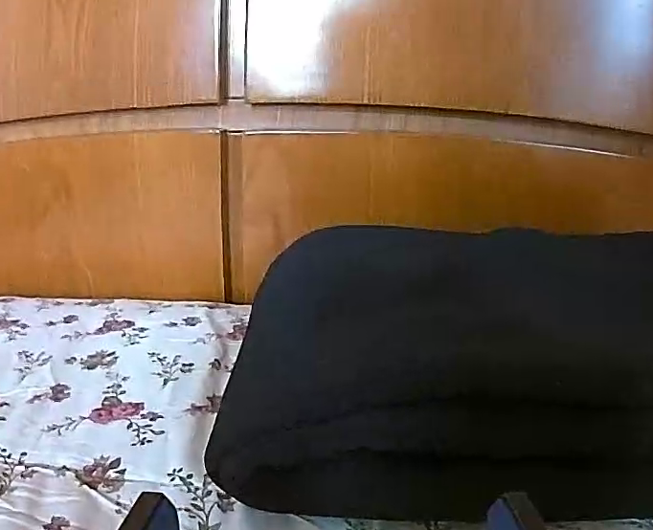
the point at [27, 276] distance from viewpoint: 51.5 centimetres.
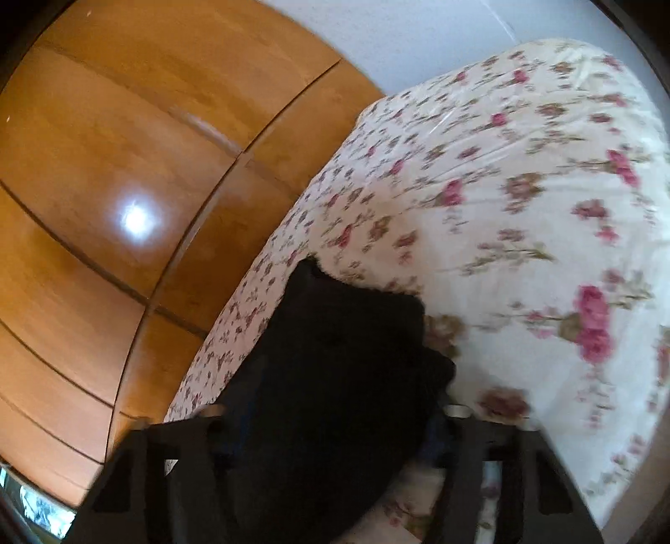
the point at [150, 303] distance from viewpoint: 46.5 centimetres.
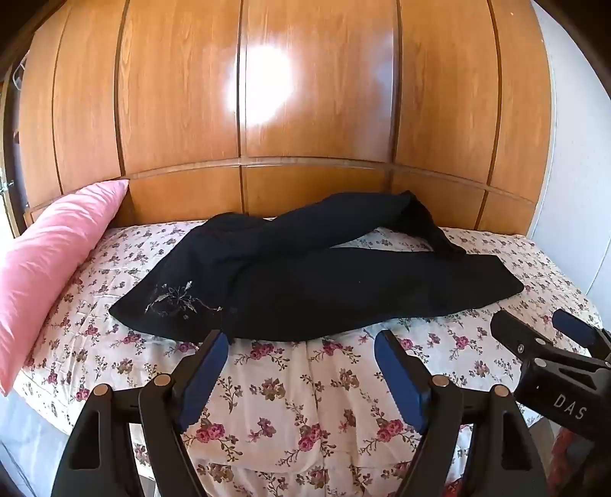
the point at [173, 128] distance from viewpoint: 48.5 centimetres.
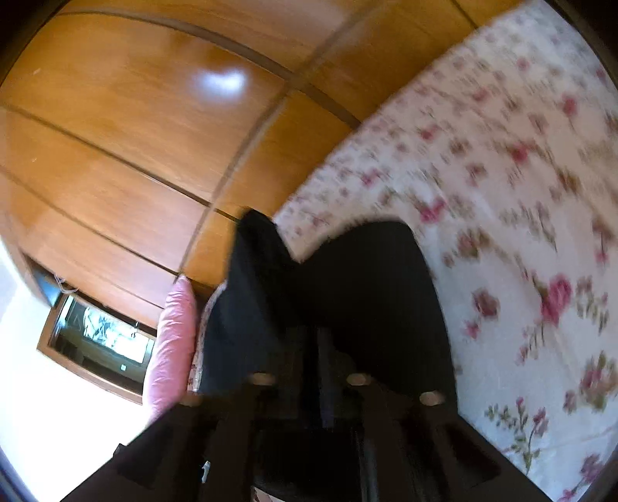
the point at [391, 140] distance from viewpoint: 27.2 centimetres.
